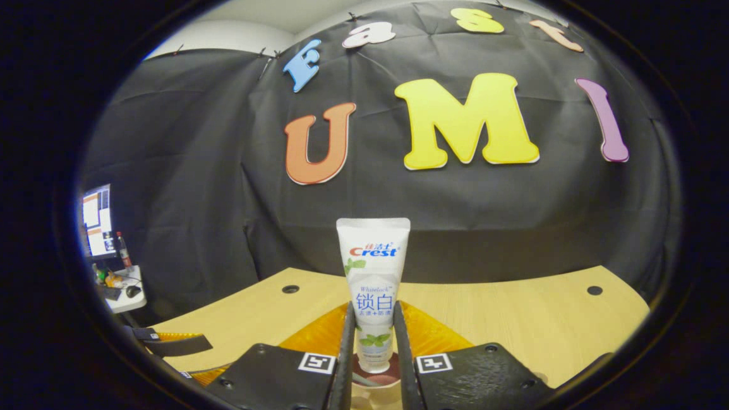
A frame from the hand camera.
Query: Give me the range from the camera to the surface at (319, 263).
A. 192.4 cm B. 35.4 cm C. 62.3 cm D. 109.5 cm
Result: C.
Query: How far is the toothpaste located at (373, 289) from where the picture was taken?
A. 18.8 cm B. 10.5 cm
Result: B.
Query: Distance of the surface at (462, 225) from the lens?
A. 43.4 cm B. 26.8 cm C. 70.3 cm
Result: A.
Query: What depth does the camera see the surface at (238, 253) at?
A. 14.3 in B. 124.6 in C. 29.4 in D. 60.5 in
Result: C.
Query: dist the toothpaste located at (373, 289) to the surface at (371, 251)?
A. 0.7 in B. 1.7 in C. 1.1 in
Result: C.
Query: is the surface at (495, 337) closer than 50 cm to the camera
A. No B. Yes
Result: B.
